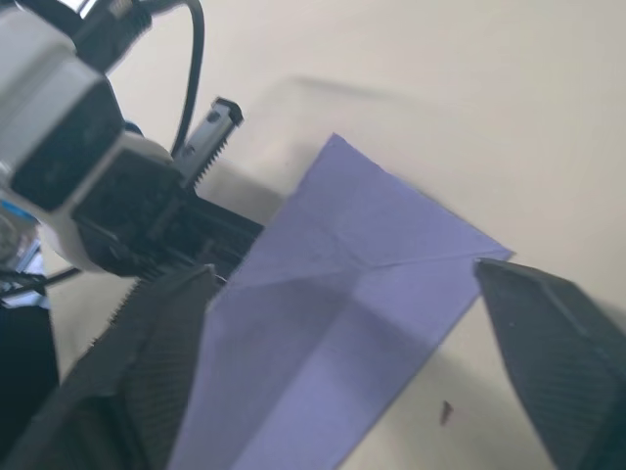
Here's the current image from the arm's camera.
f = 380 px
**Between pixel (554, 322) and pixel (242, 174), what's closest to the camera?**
Pixel (554, 322)

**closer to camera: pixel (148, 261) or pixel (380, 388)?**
Pixel (380, 388)

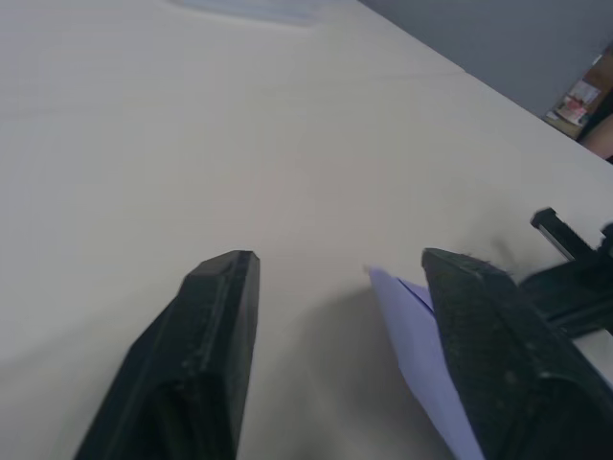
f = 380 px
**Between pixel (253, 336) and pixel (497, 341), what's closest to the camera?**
Pixel (497, 341)

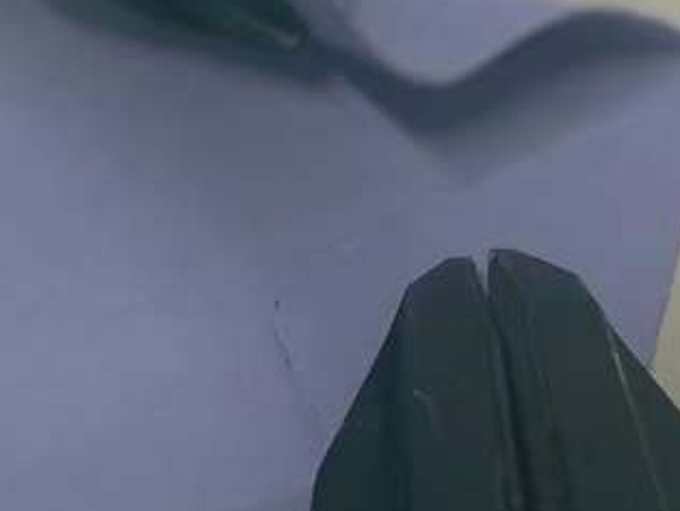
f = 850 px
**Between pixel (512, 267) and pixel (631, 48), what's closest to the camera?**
Pixel (512, 267)

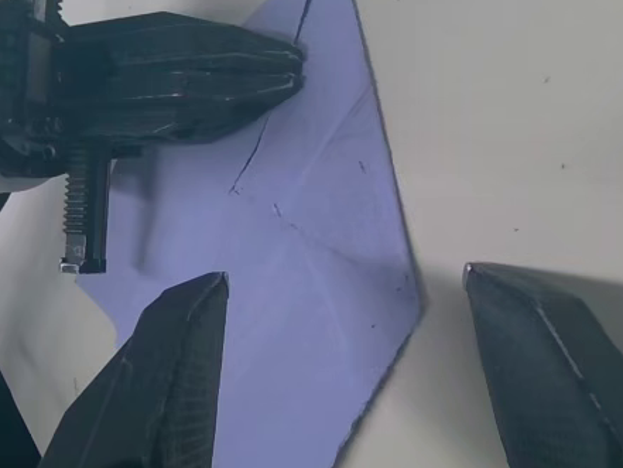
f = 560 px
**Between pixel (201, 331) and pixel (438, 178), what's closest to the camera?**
Pixel (201, 331)

